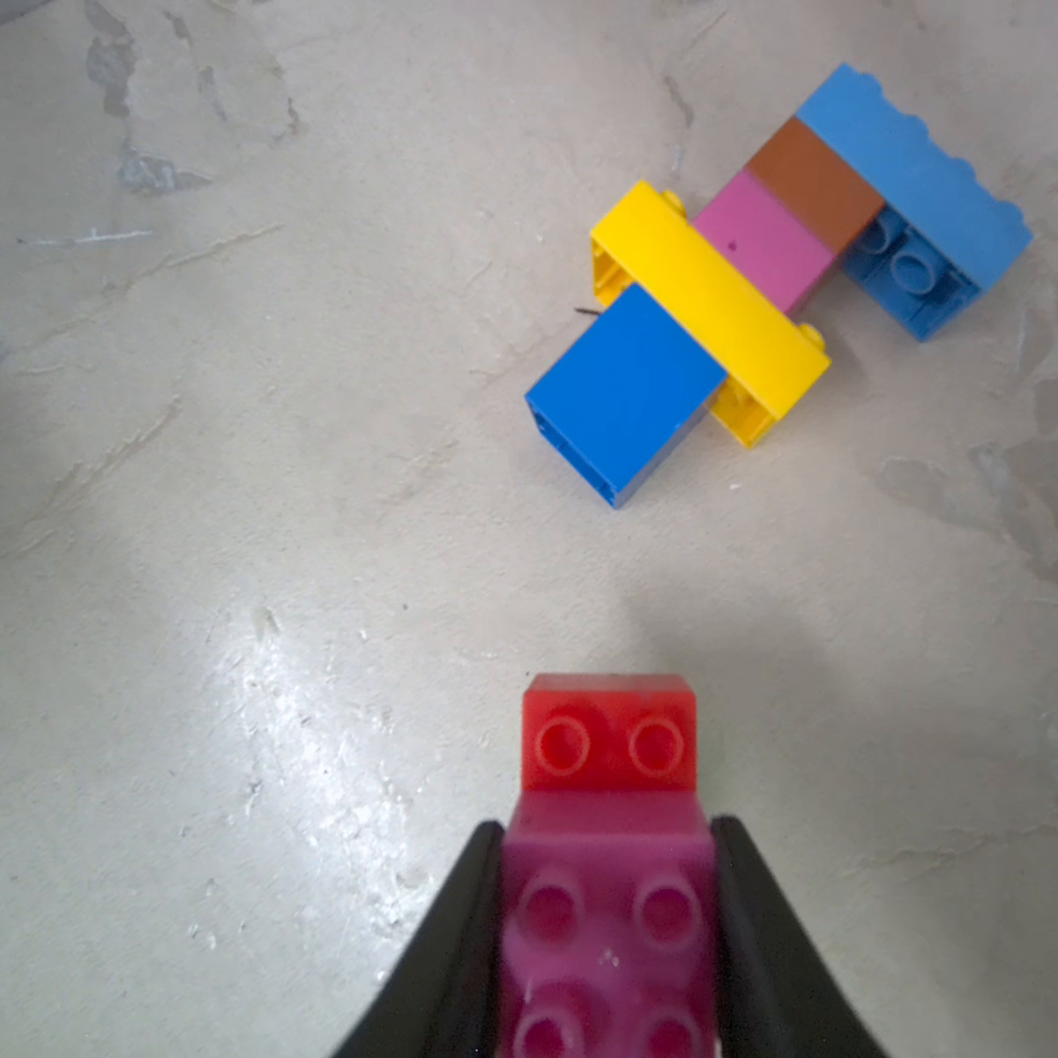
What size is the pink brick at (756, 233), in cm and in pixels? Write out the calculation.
Physical size ~ 3.2 cm
Opposite edges: (717, 195), (813, 289)
Size in pixels = sqrt((813 - 717)**2 + (289 - 195)**2) = 134 px
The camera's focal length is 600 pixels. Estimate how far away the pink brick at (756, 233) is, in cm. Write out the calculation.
Depth = focal length * physical size / size in pixels = 600 * 3.2 / 134 = 14.3 cm
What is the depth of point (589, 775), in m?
0.10
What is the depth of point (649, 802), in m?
0.09
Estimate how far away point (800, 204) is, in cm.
14.8
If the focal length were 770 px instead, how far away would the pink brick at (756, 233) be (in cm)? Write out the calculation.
Depth = focal length * physical size / size in pixels = 770 * 3.2 / 134 = 18.4 cm
